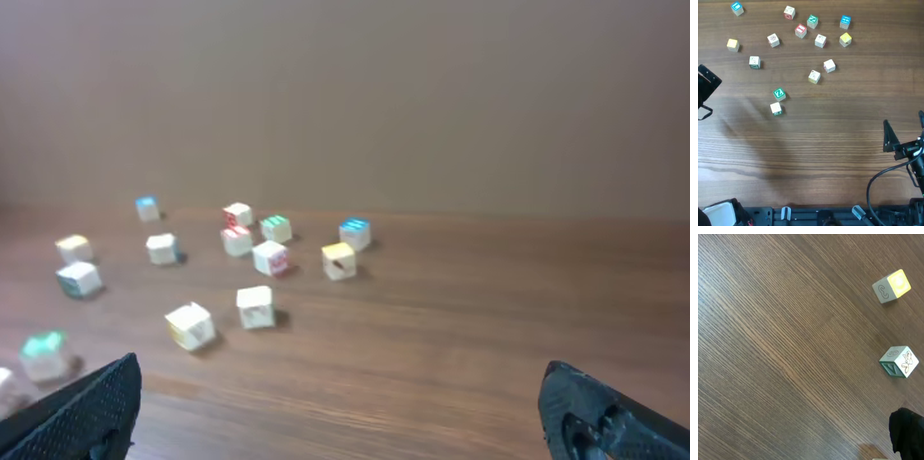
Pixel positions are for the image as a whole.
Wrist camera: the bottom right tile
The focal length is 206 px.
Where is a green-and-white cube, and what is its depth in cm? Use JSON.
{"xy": [899, 361], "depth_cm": 25.8}
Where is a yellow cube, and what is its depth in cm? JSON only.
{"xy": [891, 286], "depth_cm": 26.1}
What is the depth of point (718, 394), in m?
0.217
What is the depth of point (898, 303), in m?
0.302
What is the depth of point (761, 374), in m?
0.232
